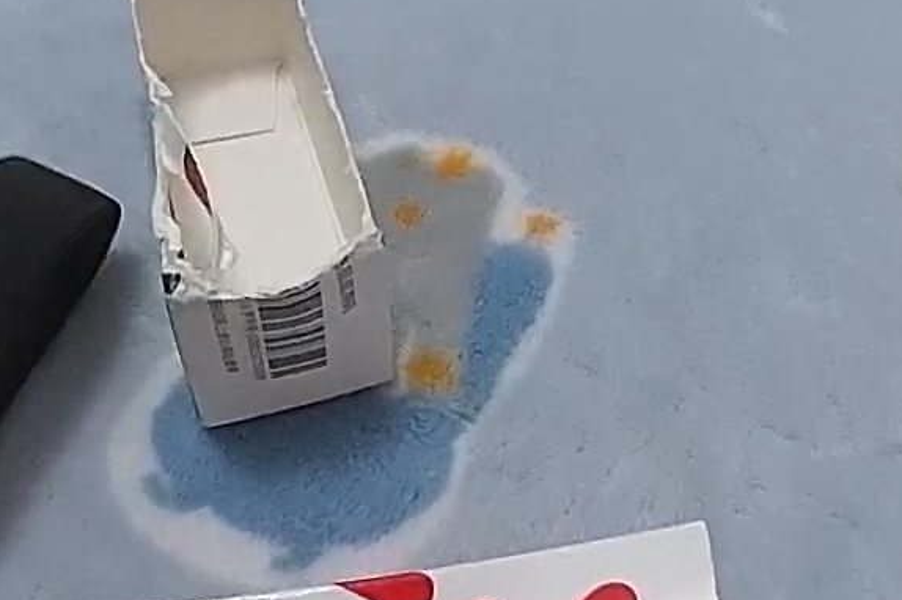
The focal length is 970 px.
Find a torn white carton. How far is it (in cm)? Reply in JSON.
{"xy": [263, 217], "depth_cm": 12.1}
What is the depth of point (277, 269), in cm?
11.6
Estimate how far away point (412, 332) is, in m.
0.153
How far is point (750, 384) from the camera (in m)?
0.147
